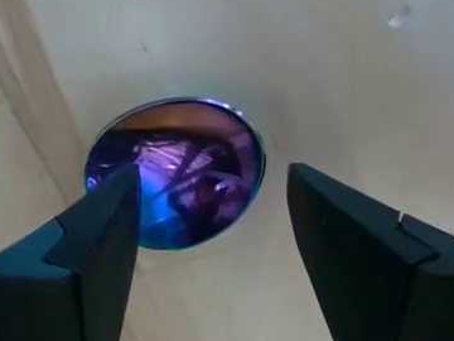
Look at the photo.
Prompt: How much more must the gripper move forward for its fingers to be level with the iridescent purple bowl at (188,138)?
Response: 0.8 cm

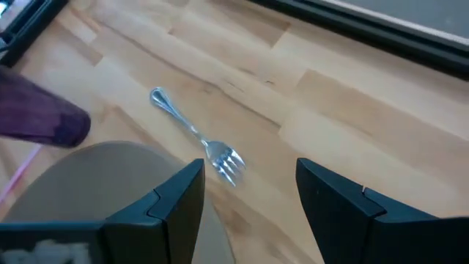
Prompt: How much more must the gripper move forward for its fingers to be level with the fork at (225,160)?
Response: 14.1 cm

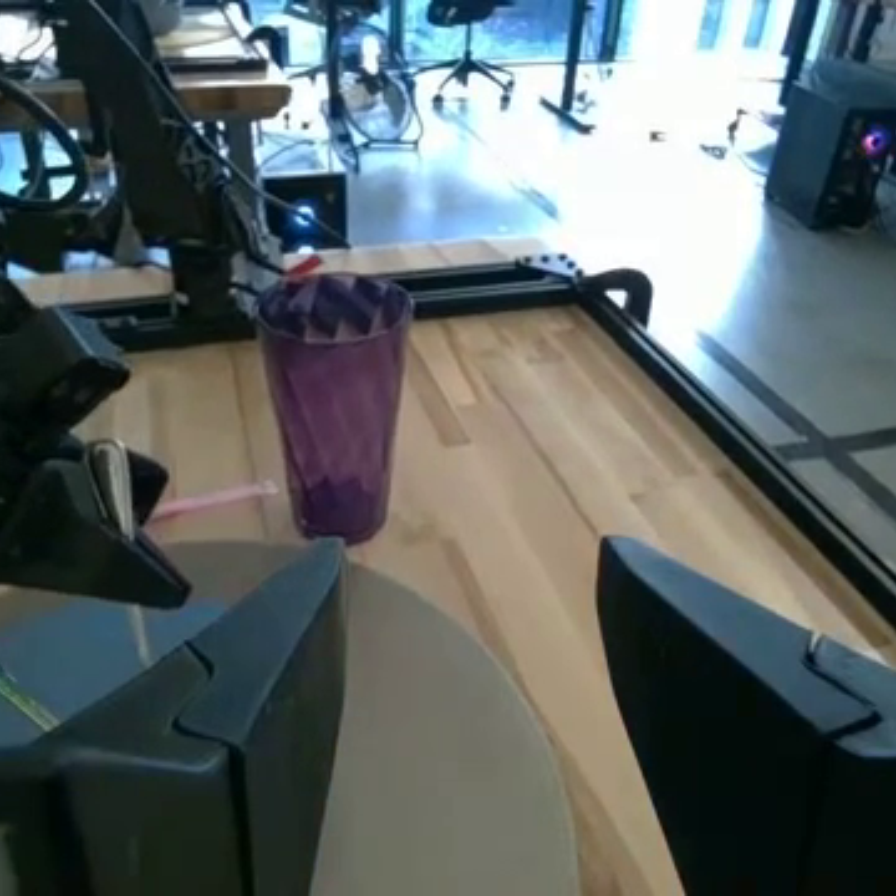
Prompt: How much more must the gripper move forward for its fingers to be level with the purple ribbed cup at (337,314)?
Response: 39.4 cm

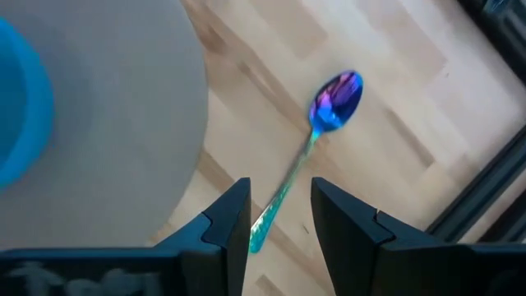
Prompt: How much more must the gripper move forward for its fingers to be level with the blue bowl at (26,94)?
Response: 9.0 cm

